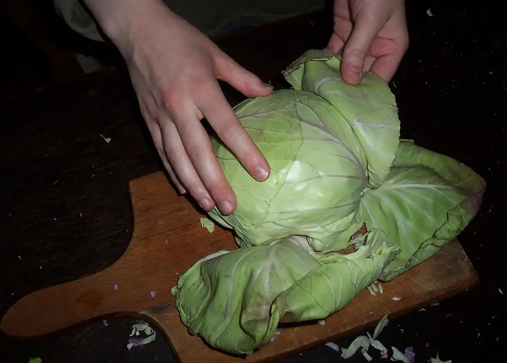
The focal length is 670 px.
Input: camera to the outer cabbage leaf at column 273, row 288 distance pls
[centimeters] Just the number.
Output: 50.4
